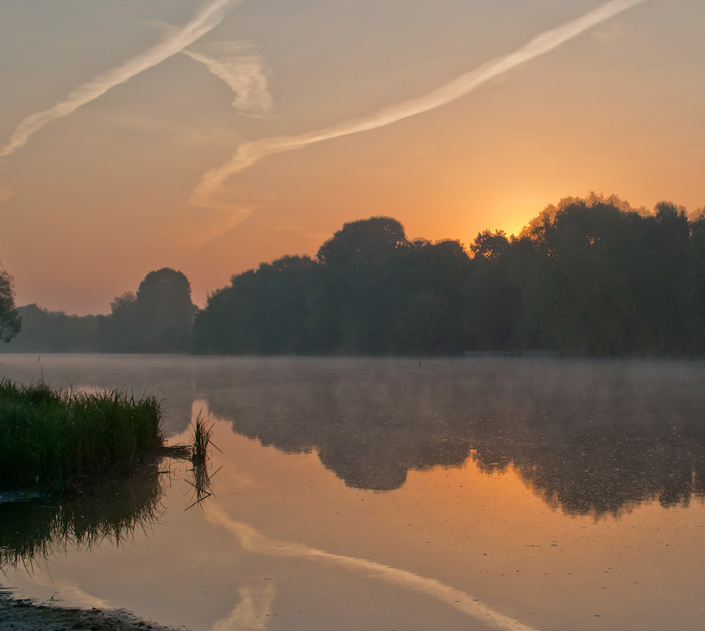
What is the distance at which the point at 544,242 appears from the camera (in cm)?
5682

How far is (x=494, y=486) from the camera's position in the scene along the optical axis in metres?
9.30

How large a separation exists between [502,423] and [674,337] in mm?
39728

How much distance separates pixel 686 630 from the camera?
15.3 feet

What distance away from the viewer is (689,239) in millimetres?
51323

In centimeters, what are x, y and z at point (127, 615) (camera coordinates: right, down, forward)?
(-142, 188, 484)

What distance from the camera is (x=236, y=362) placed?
64142 millimetres

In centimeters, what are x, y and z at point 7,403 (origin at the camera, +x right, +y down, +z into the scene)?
(-491, 125, 1095)

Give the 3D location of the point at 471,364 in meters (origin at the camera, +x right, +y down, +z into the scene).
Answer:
(7.84, 3.24, 50.72)

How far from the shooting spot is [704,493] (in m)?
8.58

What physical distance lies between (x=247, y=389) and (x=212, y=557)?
21.5m

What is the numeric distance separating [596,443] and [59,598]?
31.0 ft

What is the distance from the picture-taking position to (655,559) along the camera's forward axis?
613 centimetres

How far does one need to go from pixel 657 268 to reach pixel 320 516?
47141mm

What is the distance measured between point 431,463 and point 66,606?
6.62 meters

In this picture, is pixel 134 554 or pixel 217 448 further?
pixel 217 448

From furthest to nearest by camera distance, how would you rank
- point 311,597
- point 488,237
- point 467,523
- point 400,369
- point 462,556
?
1. point 488,237
2. point 400,369
3. point 467,523
4. point 462,556
5. point 311,597

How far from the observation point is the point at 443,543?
6.72 m

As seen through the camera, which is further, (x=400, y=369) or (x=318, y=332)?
(x=318, y=332)

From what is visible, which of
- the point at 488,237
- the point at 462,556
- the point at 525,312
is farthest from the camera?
the point at 488,237

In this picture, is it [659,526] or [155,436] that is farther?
[155,436]

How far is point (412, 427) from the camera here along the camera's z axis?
15.2 m

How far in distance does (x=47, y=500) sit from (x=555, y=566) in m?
5.81
